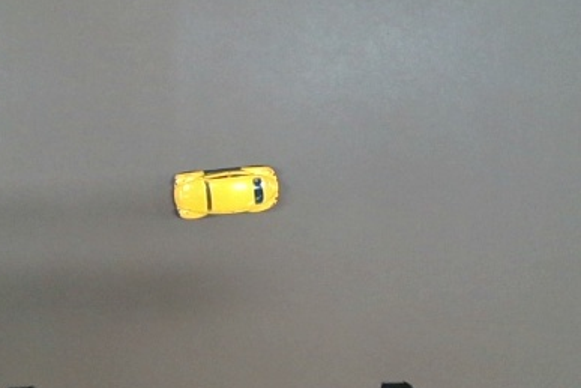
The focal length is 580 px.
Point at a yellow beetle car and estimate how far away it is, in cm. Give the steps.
Location: (237, 190)
Edges: (174, 196), (279, 187)
Size in pixels = sqrt((279 - 174)**2 + (196 - 187)**2) = 105 px
Real size ~ 10.5 cm
Distance = focal length * real size / size in pixels = 580 * 10.5 / 105 = 58.0 cm
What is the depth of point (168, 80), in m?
0.594
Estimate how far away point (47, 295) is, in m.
0.618
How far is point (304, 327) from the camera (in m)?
0.619
